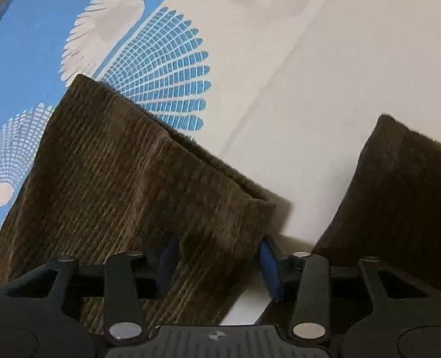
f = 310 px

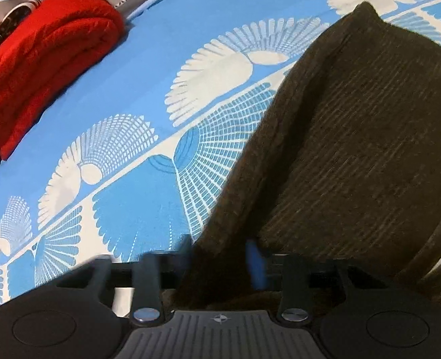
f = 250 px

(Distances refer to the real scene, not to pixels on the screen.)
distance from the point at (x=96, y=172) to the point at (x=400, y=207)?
36.0 centimeters
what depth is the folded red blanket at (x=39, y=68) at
46.7 centimeters
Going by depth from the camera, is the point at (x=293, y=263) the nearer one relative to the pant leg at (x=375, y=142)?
Yes
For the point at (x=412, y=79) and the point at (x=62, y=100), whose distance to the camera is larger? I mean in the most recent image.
The point at (x=62, y=100)
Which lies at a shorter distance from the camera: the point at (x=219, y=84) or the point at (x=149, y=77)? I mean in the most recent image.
The point at (x=219, y=84)
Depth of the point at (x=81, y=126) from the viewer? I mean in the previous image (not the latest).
19.9 centimeters
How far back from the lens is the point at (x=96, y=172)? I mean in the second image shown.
32.9 centimeters
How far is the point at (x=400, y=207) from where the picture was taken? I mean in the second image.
15.3 centimeters
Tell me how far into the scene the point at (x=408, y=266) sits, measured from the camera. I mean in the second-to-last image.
11.8 centimeters
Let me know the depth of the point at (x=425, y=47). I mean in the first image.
15.3 centimeters
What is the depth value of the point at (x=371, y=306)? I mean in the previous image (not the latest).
6.5 centimeters
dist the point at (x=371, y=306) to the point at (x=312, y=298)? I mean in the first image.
1.5 centimeters
